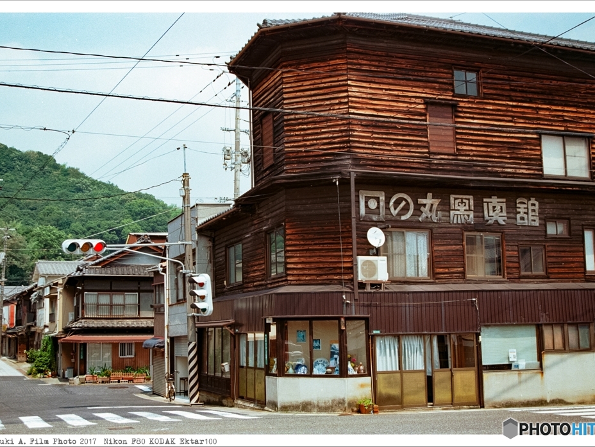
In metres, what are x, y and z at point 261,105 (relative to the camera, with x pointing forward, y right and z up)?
(25.12, -1.32, 4.38)

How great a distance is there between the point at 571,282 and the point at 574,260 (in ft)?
2.81

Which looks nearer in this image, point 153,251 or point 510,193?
point 510,193

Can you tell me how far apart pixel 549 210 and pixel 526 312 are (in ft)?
14.2

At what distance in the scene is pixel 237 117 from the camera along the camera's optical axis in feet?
154

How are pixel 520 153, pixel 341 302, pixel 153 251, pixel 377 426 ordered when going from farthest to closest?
pixel 153 251, pixel 520 153, pixel 341 302, pixel 377 426

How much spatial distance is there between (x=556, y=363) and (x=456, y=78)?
33.9 ft

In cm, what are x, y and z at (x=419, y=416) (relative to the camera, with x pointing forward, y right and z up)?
(1846, 331, -525)

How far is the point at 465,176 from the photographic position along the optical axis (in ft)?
76.2

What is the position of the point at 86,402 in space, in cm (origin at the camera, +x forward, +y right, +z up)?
(3044, -957, -809)

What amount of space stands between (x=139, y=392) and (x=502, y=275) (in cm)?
2281

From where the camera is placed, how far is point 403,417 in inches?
711

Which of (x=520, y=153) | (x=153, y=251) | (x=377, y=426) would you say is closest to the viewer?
(x=377, y=426)

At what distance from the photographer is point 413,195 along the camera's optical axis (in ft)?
75.4

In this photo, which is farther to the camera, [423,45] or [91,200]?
[91,200]

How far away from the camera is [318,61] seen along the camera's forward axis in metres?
22.9

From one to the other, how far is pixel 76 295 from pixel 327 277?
1405 inches

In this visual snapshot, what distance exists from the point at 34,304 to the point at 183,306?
138 ft

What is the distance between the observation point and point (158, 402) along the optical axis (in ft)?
96.8

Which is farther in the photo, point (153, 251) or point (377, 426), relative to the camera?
point (153, 251)

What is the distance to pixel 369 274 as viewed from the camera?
2134 cm

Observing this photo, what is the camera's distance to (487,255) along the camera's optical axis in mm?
23688

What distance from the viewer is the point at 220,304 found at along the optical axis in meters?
27.0
